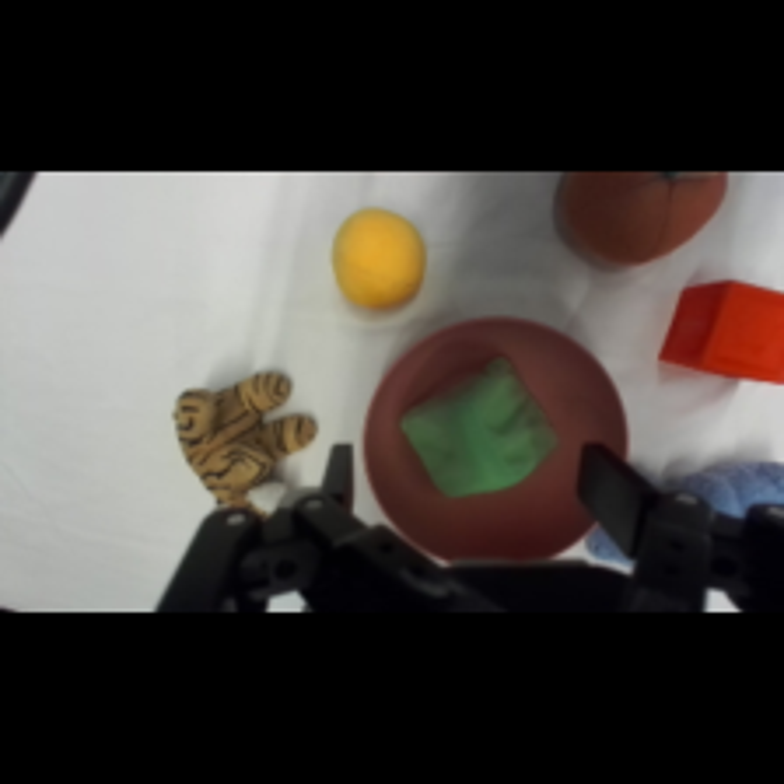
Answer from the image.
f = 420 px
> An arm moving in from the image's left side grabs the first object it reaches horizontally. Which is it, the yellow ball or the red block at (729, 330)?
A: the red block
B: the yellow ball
B: the yellow ball
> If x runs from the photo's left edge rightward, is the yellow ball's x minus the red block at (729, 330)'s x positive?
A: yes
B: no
B: no
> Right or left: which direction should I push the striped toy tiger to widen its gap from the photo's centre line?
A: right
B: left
B: left
